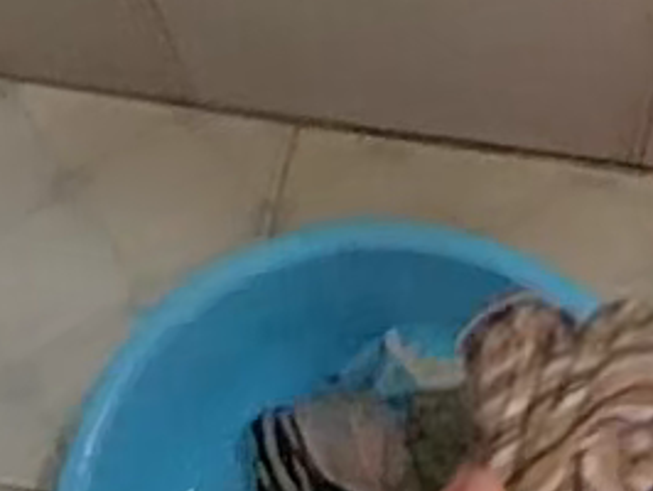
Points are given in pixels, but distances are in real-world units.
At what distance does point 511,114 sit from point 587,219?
9.1 cm

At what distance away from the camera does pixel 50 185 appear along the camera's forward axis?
1.051 meters

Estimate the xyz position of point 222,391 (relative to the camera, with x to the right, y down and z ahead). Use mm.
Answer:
(-64, 90, 879)

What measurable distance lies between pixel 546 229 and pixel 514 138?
0.070 meters

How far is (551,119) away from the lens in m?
0.988

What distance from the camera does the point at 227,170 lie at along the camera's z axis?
3.391ft

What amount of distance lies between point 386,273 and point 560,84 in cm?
18.4

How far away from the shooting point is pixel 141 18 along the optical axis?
3.199 feet

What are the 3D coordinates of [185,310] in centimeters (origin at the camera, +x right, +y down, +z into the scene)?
(-8.4, 3.9, 86.0)

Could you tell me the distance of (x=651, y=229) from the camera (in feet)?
3.163

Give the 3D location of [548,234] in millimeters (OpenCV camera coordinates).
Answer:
(153, -8, 977)

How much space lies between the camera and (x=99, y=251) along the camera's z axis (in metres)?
1.033

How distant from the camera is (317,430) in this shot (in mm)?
905

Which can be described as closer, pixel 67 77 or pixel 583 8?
pixel 583 8

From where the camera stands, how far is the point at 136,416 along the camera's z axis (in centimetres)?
84.1

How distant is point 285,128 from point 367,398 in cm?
22.2

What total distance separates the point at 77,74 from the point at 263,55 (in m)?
0.141

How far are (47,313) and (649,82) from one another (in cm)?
44.6

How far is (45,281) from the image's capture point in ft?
3.354
